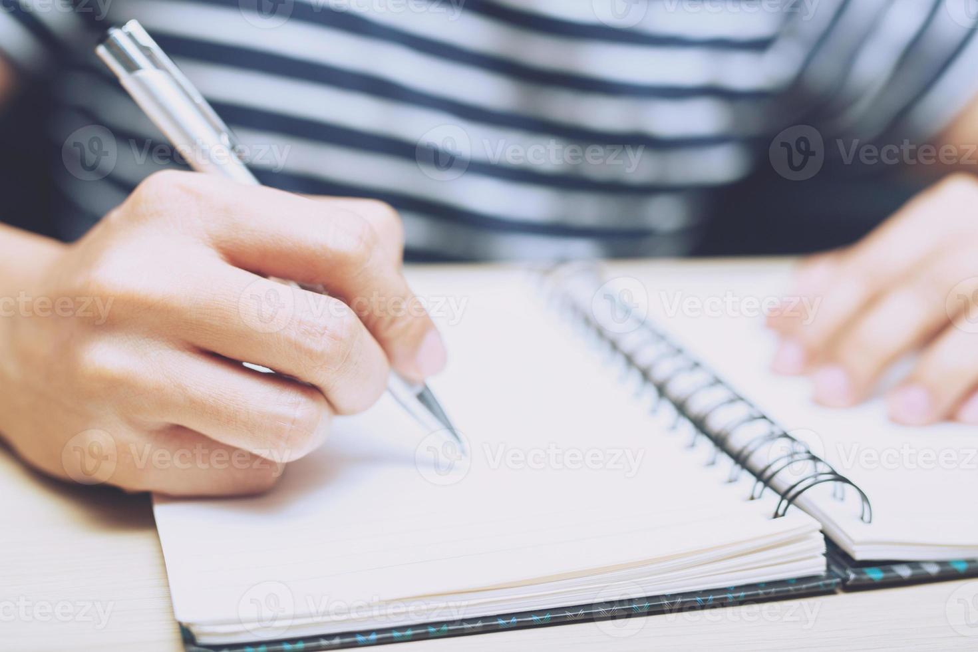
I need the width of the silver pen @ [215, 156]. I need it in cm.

1.1 centimetres.

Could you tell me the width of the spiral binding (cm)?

1.7 centimetres.

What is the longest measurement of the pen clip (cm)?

3.8 centimetres.

